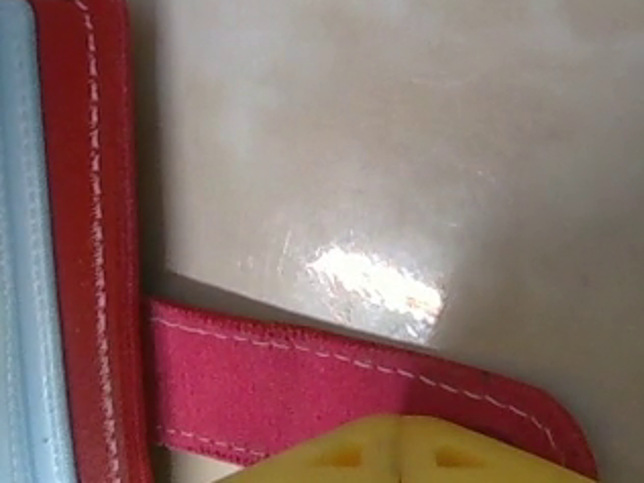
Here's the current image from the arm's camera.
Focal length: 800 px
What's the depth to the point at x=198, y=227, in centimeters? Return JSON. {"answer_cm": 10.6}
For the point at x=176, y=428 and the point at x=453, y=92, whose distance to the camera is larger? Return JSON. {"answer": "point at x=176, y=428"}
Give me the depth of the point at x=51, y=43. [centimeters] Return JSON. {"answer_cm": 10.3}
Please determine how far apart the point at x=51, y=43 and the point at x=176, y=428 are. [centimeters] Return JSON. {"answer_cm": 5.4}
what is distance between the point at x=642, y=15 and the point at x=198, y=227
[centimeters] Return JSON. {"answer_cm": 6.1}
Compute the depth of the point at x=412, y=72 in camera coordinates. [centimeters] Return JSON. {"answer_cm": 8.4}
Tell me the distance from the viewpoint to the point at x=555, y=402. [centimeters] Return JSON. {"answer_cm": 8.6}
